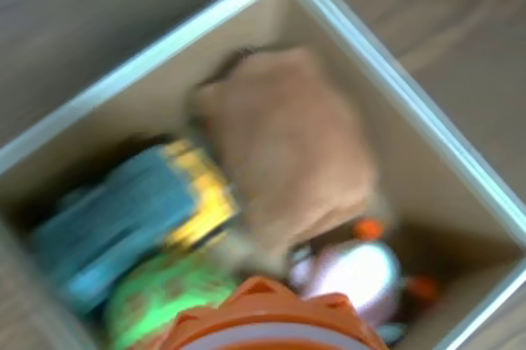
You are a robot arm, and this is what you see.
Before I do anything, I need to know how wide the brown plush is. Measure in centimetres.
7.2 cm
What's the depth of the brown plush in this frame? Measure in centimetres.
23.6 cm
